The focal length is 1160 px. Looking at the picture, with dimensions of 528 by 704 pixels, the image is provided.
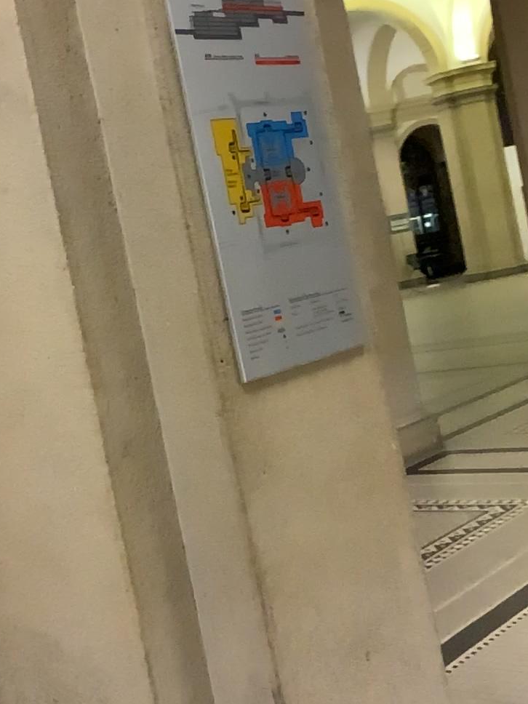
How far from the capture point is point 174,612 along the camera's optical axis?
2.30 meters

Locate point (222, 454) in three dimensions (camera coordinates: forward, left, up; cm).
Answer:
(223, 8, -19)

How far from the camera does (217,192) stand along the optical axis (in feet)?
7.36

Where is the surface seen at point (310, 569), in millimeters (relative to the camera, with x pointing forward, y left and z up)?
(2350, -91, -431)

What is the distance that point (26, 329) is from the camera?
2309mm

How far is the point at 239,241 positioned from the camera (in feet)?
7.46

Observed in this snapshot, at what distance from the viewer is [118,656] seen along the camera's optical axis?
7.58 ft

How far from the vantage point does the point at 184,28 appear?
224 centimetres

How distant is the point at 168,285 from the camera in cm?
227

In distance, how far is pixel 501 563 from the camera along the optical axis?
4669 millimetres

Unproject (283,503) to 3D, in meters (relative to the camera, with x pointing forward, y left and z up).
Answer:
(2.32, -0.04, -0.30)

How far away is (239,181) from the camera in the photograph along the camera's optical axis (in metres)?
2.29
